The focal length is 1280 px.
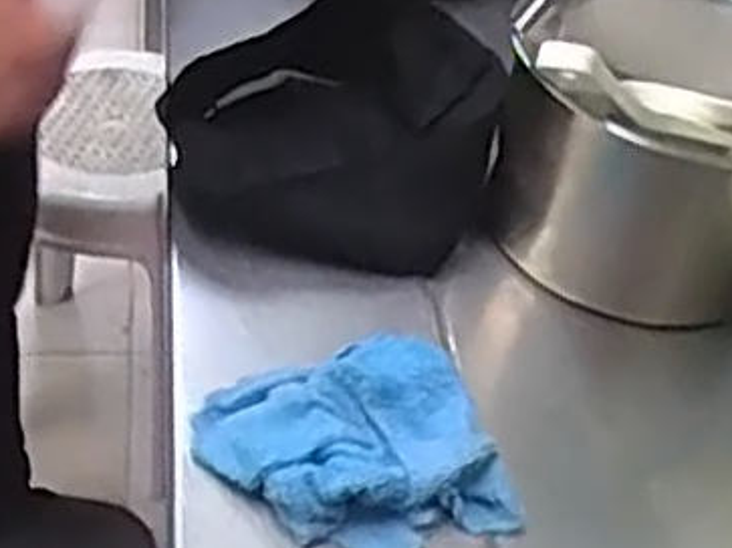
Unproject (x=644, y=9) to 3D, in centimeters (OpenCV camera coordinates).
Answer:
(15.9, -15.3, 75.2)

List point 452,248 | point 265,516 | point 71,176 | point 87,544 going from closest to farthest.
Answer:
point 265,516, point 452,248, point 71,176, point 87,544

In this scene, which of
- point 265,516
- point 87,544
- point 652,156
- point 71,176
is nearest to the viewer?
point 265,516

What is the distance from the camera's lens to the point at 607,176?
695 millimetres

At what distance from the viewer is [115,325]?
1.825m

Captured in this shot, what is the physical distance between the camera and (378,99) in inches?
31.73

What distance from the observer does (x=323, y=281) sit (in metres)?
0.703

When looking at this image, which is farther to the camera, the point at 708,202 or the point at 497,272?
the point at 497,272

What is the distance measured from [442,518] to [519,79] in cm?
26.2

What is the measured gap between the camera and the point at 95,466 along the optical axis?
1768mm

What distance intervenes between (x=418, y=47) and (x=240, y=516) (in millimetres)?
336

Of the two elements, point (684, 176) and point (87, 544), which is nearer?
point (684, 176)

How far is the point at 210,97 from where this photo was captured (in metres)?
0.787

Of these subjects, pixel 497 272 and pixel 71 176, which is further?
pixel 71 176

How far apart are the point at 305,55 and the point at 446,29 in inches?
3.90

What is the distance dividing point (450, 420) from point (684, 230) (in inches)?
7.09

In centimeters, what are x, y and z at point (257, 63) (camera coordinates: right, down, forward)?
(-6.9, -13.2, 80.0)

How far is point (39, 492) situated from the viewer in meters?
1.484

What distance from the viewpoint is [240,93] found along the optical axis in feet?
2.670

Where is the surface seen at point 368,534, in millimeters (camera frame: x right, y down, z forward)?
(0, 116, 573)

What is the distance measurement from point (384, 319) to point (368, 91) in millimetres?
193

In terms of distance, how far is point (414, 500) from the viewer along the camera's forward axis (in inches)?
22.79

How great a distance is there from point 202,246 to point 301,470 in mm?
179
